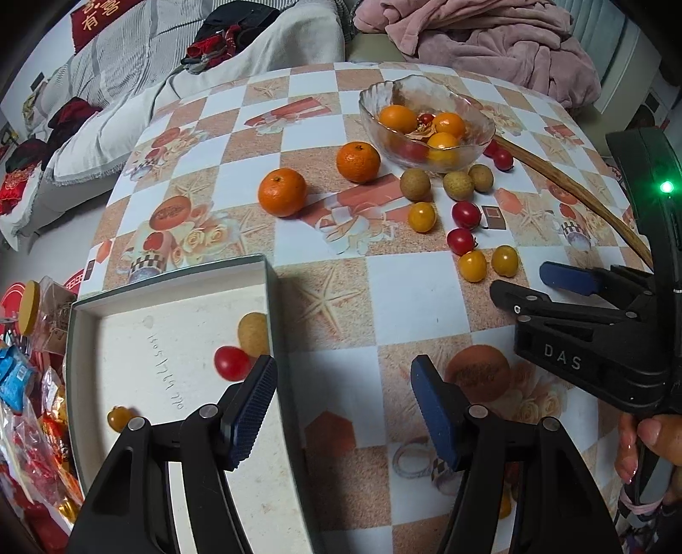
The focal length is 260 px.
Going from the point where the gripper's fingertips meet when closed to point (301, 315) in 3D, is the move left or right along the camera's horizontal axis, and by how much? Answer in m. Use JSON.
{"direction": "left", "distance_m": 0.027}

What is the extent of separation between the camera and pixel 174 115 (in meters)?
0.284

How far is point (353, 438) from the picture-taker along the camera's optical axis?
0.471 feet

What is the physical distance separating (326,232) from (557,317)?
6.47 inches

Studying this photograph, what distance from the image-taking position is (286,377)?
0.485 feet

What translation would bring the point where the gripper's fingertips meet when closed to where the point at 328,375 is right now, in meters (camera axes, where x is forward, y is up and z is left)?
(0.028, -0.018, 0.009)

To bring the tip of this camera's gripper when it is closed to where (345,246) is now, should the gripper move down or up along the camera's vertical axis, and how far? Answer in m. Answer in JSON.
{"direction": "up", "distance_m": 0.067}

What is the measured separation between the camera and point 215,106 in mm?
278

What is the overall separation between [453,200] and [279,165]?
0.162m

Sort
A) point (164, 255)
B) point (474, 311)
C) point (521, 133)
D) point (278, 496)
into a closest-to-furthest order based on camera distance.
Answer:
1. point (278, 496)
2. point (474, 311)
3. point (164, 255)
4. point (521, 133)

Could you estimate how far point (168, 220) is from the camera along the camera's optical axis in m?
0.209

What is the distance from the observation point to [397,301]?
0.174 m

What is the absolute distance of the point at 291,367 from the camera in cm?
16.1

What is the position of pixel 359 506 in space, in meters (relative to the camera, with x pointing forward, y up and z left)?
(0.126, -0.137, -0.010)

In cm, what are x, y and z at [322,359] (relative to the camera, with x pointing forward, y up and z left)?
(16.2, -4.3, 1.3)

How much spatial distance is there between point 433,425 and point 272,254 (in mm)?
158

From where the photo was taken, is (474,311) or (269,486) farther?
(474,311)

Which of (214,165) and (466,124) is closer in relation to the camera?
(466,124)

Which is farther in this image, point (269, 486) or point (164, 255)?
point (164, 255)

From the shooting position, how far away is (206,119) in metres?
0.271

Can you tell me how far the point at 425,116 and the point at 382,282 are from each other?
0.626ft

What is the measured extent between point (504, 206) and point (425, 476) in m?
0.230

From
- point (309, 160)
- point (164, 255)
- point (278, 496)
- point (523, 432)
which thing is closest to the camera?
point (523, 432)

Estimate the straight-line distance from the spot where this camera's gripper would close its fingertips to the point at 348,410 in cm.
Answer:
4.4

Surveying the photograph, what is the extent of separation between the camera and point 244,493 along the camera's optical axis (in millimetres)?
126

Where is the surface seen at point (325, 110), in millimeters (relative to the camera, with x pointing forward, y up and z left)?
(257, 213, 21)

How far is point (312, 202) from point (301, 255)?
0.050 meters
